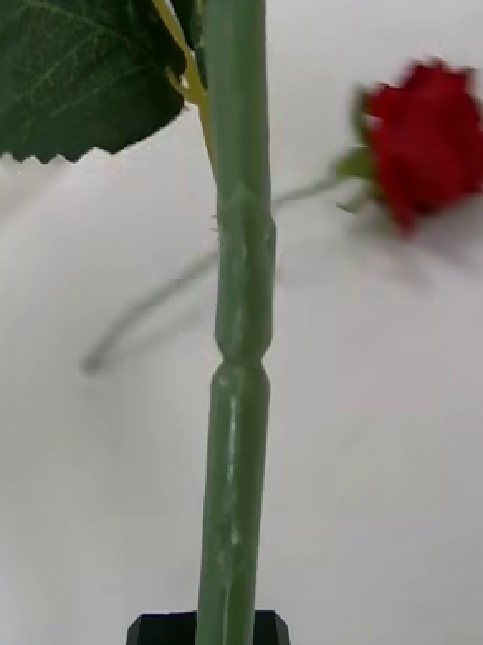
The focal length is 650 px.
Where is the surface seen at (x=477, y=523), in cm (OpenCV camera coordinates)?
(9.8, 8.4, 27.8)

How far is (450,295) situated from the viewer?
0.34 m

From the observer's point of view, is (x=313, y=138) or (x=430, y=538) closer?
(x=430, y=538)

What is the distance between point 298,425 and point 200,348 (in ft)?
0.31

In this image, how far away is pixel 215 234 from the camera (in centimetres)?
45.8

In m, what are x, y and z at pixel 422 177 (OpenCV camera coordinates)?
(0.090, -0.072, 0.328)

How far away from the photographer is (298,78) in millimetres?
491

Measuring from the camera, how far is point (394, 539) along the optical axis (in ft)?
0.96

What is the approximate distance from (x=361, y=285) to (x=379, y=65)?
17.8 centimetres

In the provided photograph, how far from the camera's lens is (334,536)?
0.31 meters

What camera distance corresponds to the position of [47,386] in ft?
1.57

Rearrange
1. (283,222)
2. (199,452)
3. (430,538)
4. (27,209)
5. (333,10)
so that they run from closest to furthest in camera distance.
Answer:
(430,538)
(199,452)
(283,222)
(333,10)
(27,209)

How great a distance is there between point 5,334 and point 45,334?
56 mm

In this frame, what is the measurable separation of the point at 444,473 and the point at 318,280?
137mm

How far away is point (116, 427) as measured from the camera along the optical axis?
1.373 ft

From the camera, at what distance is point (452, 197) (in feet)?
1.07

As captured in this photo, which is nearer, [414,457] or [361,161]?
[414,457]
